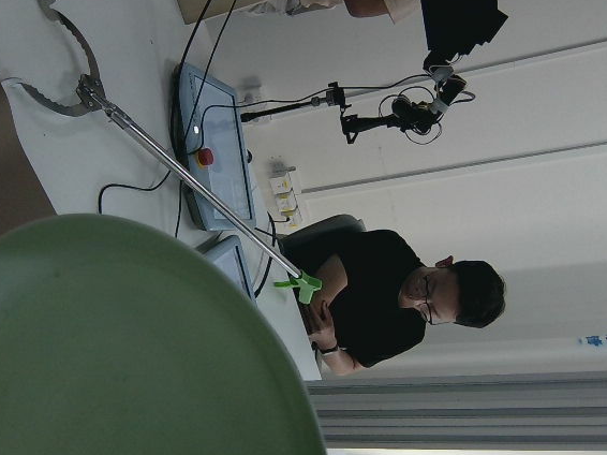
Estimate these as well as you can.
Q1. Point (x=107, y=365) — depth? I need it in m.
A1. roughly 0.183 m

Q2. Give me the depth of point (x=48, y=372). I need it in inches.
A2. roughly 7.2 in

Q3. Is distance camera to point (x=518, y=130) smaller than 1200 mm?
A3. no

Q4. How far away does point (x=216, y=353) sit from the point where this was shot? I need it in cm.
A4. roughly 17.6 cm

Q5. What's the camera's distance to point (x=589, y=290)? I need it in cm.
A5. roughly 244.8 cm

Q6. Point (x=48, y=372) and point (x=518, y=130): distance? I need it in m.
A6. roughly 2.312 m

